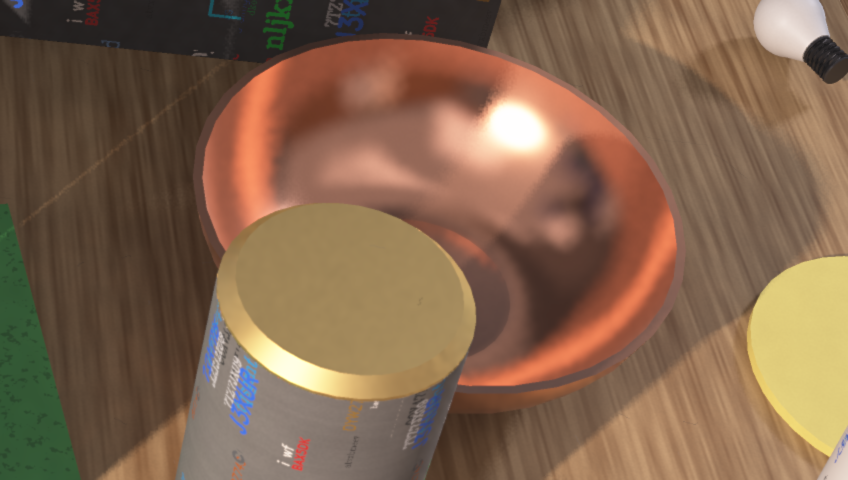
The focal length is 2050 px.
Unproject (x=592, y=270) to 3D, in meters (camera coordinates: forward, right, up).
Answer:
(0.687, 0.056, -0.010)

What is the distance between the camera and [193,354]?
646 millimetres

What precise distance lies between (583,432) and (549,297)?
5.3cm

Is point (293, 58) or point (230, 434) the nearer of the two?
point (230, 434)

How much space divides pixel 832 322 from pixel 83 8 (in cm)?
28.4

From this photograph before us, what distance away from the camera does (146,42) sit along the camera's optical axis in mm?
737

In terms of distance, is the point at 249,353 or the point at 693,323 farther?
the point at 693,323

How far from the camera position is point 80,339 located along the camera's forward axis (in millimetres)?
641

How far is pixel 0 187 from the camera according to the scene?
679 mm

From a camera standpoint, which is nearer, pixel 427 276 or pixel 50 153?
pixel 427 276

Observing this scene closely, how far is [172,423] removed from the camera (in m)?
0.625

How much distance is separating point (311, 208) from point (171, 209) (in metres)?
0.170

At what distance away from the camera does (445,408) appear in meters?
0.521

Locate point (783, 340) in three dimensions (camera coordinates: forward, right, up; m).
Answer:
(0.701, 0.123, -0.034)

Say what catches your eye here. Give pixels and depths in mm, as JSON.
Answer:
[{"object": "bulb", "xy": [800, 36], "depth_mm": 798}]

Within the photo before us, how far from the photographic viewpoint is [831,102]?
80.5 cm

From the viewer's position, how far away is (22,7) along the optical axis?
720 millimetres

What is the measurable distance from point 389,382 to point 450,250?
0.676 ft
